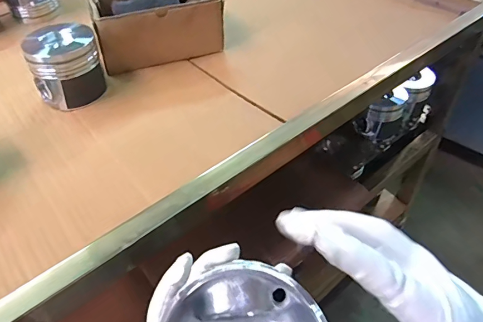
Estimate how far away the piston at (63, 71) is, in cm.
54.6
